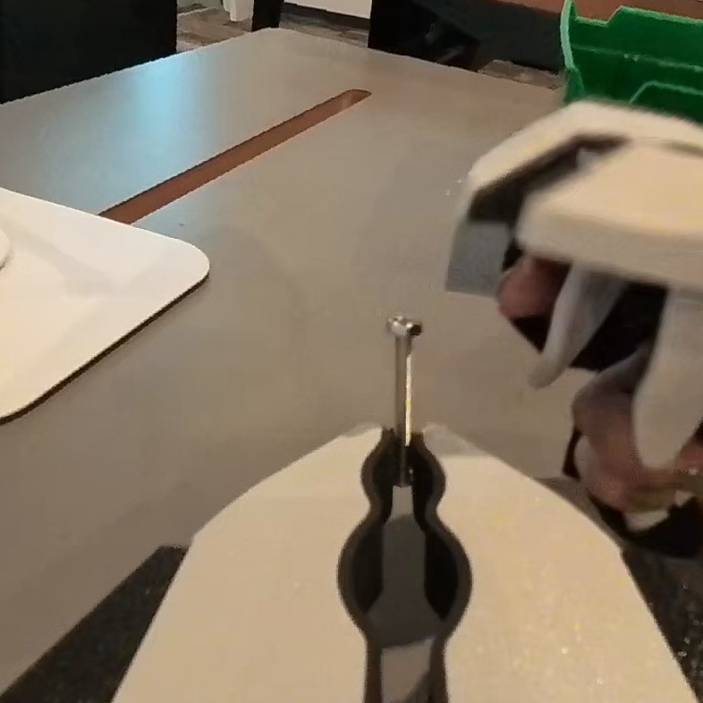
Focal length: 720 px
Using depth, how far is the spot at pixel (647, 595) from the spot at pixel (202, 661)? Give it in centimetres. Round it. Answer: About 5 cm
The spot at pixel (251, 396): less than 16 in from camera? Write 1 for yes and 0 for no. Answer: 1
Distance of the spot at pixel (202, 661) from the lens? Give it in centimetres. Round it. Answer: About 8 cm
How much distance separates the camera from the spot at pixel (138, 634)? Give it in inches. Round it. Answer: About 3 in
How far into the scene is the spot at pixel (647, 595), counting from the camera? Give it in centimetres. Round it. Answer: About 8 cm
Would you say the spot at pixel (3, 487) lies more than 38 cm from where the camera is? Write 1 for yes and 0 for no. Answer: 0
